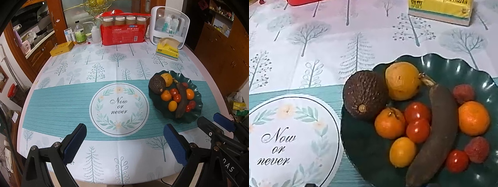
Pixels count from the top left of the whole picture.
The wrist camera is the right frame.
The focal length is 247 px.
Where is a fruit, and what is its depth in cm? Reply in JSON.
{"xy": [420, 122], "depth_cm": 28.8}
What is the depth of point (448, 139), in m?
0.28
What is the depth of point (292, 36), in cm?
50.3
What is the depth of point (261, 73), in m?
0.44
